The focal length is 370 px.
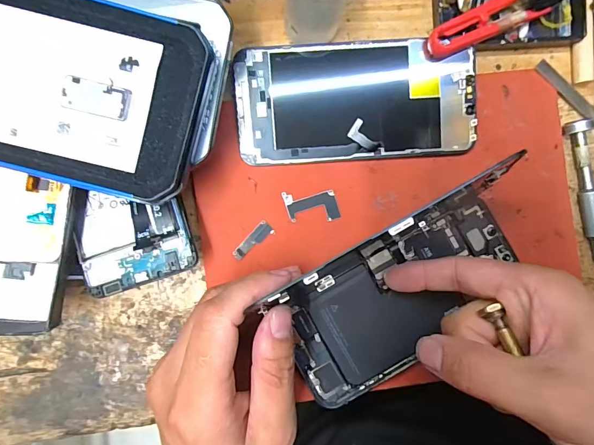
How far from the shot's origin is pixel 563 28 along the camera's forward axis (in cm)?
25.2

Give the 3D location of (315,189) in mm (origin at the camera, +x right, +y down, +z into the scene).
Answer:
(12, -22, 251)

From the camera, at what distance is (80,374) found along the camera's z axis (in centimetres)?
25.1

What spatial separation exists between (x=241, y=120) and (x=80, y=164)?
0.322 ft

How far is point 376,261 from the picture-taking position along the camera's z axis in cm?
24.7

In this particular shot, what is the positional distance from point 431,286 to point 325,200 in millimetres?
86

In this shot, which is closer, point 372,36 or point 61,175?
point 61,175

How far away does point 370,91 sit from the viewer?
0.242m

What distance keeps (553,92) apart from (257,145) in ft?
0.687

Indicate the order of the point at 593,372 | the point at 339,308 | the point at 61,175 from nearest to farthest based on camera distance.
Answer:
1. the point at 593,372
2. the point at 61,175
3. the point at 339,308

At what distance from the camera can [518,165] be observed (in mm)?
256

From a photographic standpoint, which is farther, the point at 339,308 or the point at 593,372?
the point at 339,308

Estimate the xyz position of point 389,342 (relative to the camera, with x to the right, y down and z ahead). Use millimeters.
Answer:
(61, 79, 244)

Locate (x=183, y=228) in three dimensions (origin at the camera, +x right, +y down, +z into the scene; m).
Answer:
(-0.069, 0.004, 0.227)

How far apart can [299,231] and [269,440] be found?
0.399ft

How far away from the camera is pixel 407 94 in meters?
0.244

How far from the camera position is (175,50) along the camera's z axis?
193 mm

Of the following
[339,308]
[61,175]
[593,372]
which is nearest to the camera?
[593,372]

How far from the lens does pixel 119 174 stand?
7.66 inches

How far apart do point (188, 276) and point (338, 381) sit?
122mm

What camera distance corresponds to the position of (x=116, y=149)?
197mm

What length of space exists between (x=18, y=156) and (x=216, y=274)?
0.125 meters

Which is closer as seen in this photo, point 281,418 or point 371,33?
point 281,418
